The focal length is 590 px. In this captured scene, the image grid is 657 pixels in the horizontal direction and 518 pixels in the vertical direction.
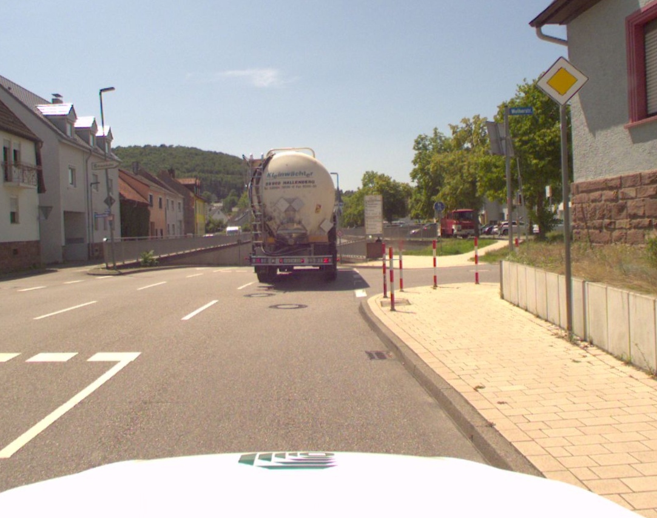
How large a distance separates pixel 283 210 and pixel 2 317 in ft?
24.8

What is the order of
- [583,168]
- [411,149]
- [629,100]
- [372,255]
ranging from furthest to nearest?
1. [411,149]
2. [372,255]
3. [583,168]
4. [629,100]

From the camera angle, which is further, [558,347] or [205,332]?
[205,332]

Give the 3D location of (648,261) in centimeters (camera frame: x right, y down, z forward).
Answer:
(356, 1, 699)

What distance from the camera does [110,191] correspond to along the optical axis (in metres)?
46.0

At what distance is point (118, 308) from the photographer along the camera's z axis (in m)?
12.0

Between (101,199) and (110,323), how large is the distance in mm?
36086

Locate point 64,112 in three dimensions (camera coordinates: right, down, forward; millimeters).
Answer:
(-17123, -9280, 35965)

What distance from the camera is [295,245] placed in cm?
1645

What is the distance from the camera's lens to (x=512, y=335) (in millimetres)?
7526

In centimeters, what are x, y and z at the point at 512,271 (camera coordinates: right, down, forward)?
(299, 18, 1012)

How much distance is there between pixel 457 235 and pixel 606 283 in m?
41.2

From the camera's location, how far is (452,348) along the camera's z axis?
7031 millimetres

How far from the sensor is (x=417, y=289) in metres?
13.3

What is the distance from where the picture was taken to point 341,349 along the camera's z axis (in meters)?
7.76

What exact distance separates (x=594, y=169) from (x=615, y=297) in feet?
18.3

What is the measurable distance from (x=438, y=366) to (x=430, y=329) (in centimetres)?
217

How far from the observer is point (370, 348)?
779cm

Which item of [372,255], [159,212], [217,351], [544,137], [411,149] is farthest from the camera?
[159,212]

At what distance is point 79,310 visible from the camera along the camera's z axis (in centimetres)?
1153

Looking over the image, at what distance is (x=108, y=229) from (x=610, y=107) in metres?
40.4

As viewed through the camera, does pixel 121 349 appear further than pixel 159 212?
No
